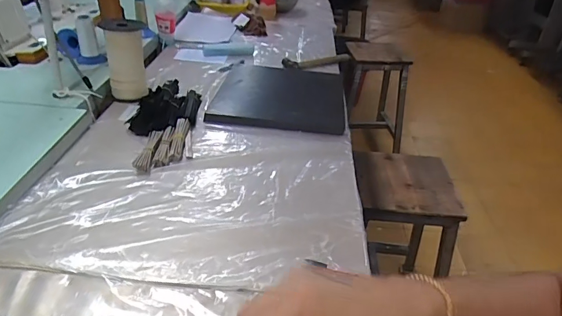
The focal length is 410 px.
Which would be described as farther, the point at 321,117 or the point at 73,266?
the point at 321,117

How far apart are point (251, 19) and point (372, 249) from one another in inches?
35.24

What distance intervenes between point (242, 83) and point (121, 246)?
21.85 inches

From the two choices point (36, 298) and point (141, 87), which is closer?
point (36, 298)

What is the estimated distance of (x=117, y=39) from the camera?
863 millimetres

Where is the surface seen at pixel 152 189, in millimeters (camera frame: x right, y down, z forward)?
(-210, 51, 675)

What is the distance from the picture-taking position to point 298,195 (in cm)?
68.6

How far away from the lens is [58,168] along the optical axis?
0.696 m

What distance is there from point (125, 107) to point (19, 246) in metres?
0.427

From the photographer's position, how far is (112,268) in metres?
0.532

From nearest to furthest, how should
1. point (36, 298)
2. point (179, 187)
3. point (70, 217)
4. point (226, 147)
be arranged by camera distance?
point (36, 298) < point (70, 217) < point (179, 187) < point (226, 147)

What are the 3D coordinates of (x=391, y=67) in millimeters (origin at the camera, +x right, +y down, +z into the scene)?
(511, -420, 1921)

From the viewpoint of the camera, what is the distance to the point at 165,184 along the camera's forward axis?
68.9 cm

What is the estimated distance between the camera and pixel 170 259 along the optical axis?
55.0 cm

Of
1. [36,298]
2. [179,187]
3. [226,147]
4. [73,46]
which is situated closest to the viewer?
[36,298]

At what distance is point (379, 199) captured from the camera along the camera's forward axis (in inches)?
40.48

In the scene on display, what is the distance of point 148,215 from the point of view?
619 mm

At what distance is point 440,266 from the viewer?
1099 mm

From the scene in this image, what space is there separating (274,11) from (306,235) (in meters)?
1.111

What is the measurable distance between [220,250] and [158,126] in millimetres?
344

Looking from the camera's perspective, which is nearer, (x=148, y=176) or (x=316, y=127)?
(x=148, y=176)

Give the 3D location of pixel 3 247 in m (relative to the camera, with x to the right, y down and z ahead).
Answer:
(-0.363, 0.118, 0.543)

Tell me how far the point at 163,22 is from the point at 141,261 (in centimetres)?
84.7
